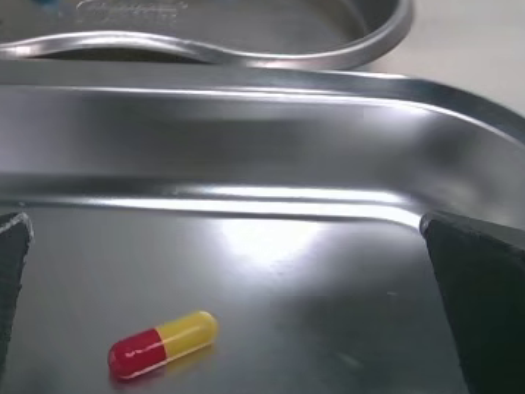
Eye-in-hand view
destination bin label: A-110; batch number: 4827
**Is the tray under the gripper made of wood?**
No, it looks like shiny metal.

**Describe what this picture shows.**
A red and yellow capsule lies on a shiny metal tray between two dark gripper fingers, with part of another metal container behind it.

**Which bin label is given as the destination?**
A-110

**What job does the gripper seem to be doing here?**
It seems to be picking up or placing a small item in a metal tray.

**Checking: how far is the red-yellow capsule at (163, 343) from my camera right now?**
11.9 centimetres

